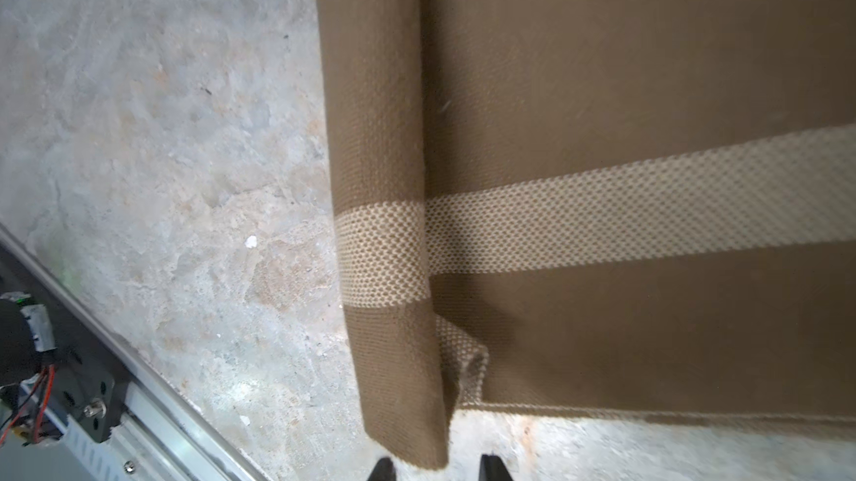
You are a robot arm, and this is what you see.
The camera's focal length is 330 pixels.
The left/right displacement of the brown checked cloth @ column 627, row 155 relative to the tool tip is 6.2 cm right.
Aiming the end effector at the brown checked cloth @ column 627, row 155 requires, in the camera image, a move up.
Projected onto the approach axis, the distance from the fingertips to the brown checked cloth @ column 627, row 155 comes to 5.5 cm.
